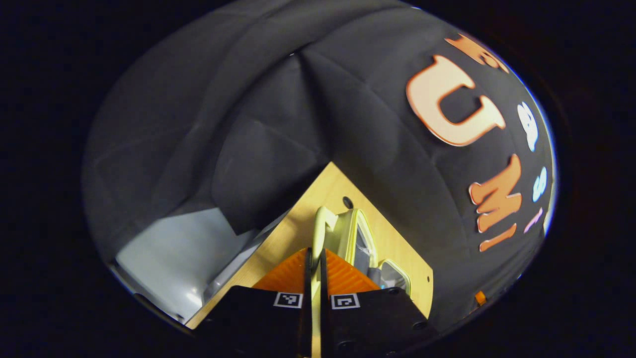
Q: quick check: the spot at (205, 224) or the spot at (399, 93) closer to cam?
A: Going with the spot at (399, 93).
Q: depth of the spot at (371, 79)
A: About 34.4 centimetres.
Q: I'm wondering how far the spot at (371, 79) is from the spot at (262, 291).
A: My estimate is 52.2 centimetres.
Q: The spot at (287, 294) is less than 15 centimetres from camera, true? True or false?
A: True
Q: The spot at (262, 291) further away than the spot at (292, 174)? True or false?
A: False
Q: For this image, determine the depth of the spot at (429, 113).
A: Its depth is about 33.2 centimetres.
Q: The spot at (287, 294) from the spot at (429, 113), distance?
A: My estimate is 52.3 centimetres.
